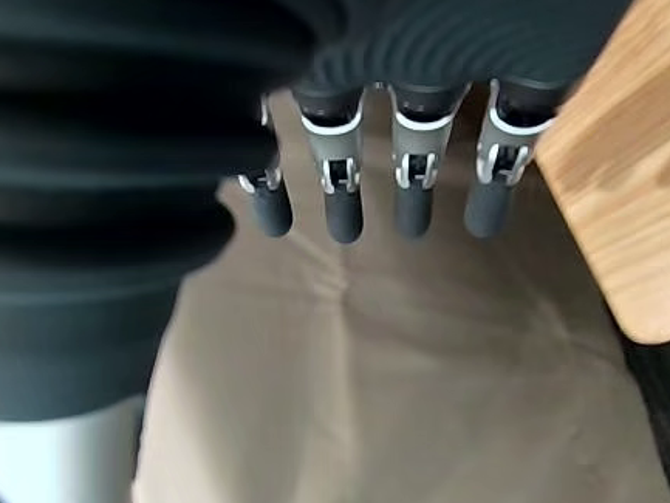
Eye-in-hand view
the spot at x=177, y=245 depth: 0.065 m
measured depth of the spot at x=140, y=308: 0.072 m
measured distance the spot at x=144, y=203 to the spot at x=321, y=465: 0.240 m
the spot at x=144, y=203 depth from viewpoint: 0.062 m
sensor-to-spot at x=321, y=465 distance: 0.265 m
d(the spot at x=330, y=177, the spot at x=140, y=308): 0.098 m
camera depth of the spot at x=172, y=140: 0.057 m
less depth (the spot at x=167, y=308 vs the spot at x=330, y=177): the spot at x=167, y=308
